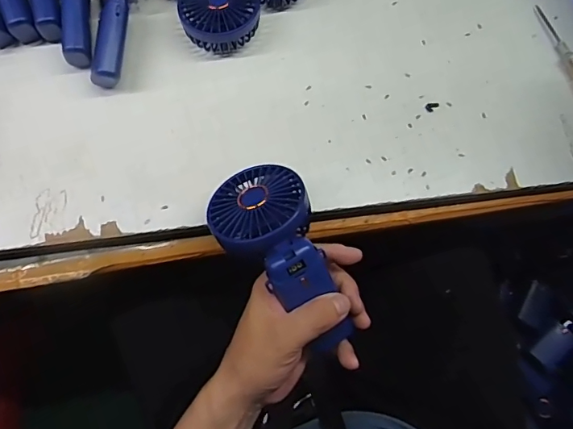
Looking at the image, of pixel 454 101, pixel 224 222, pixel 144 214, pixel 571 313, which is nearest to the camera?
pixel 224 222

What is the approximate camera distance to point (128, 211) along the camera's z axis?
0.44 meters

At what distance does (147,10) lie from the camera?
494mm

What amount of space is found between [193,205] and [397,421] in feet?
1.01

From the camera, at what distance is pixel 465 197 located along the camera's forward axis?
47.0 centimetres

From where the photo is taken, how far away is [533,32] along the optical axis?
0.51 m

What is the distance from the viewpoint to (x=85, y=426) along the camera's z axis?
1.11 m

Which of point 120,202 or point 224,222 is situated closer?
point 224,222

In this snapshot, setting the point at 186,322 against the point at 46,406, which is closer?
the point at 186,322

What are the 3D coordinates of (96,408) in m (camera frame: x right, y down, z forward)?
(-0.453, 0.447, 1.132)

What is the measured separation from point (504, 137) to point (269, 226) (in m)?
0.29

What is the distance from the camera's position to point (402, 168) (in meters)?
0.47

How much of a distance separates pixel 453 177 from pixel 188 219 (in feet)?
0.89

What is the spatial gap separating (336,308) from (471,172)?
0.737ft

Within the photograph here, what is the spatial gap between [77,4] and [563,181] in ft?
1.77

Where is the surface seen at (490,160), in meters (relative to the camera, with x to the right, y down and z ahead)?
(0.213, -0.061, 0.479)

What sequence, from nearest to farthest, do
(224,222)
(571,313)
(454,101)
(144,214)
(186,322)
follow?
(224,222) → (144,214) → (454,101) → (186,322) → (571,313)

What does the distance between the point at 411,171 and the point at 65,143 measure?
35.7 cm

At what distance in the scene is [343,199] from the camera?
17.85 inches

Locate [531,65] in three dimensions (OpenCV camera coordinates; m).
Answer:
(0.280, -0.173, 0.508)

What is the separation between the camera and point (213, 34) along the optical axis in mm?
442

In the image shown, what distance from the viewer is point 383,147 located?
469 millimetres
